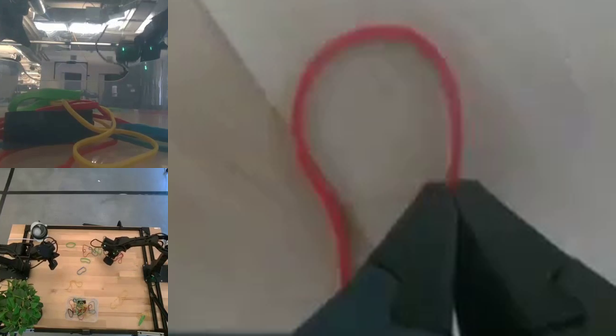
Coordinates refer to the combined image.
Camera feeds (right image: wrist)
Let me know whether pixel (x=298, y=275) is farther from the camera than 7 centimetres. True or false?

True.

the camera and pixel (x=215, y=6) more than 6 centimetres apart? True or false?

True.

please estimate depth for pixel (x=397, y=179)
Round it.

~11 centimetres.

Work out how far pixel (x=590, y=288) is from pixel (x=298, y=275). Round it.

~6 centimetres.

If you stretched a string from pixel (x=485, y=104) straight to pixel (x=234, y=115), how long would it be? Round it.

~5 centimetres.

